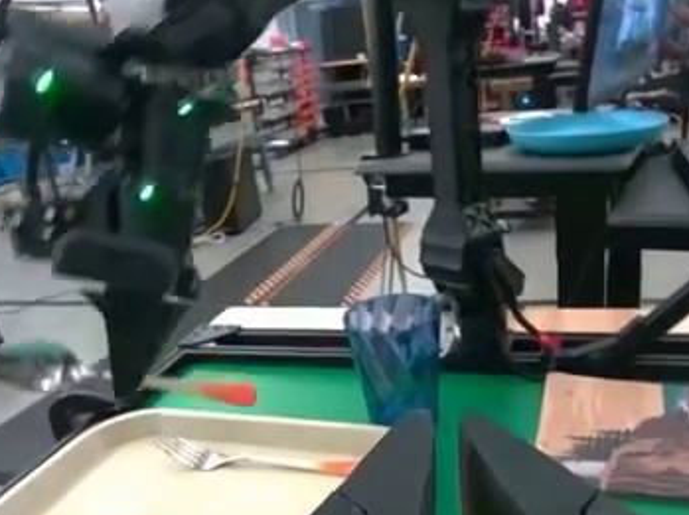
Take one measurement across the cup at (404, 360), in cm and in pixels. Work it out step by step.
Real size: about 7.7 cm
Edge pixels: (354, 360), (439, 360)
Apparent size = 439 - 354 = 85 px
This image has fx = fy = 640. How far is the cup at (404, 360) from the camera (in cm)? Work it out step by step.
Depth = focal length * real size / apparent size = 640 * 7.7 / 85 = 58.0 cm
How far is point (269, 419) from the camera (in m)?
0.60
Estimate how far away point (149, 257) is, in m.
0.40
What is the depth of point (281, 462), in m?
0.58
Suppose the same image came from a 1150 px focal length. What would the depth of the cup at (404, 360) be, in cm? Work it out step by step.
Depth = focal length * real size / apparent size = 1150 * 7.7 / 85 = 104.2 cm
